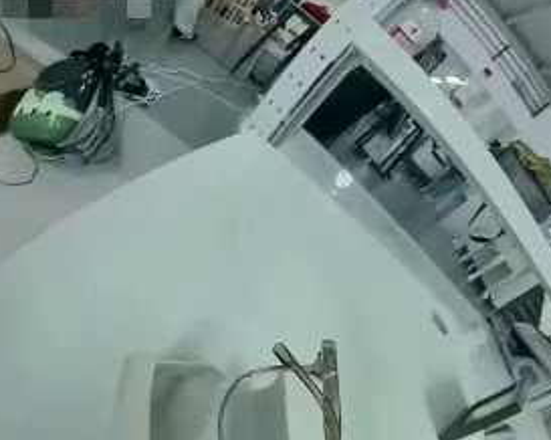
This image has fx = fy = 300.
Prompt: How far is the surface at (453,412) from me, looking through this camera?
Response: 32.8 cm.

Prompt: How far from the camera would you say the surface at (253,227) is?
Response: 36.7 cm.

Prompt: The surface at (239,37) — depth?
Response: 288.5 cm.

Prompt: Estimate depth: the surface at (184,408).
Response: 17.0 cm.

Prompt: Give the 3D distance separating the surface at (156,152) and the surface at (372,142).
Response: 304.5 cm.

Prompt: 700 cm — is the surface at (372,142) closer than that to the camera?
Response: Yes.

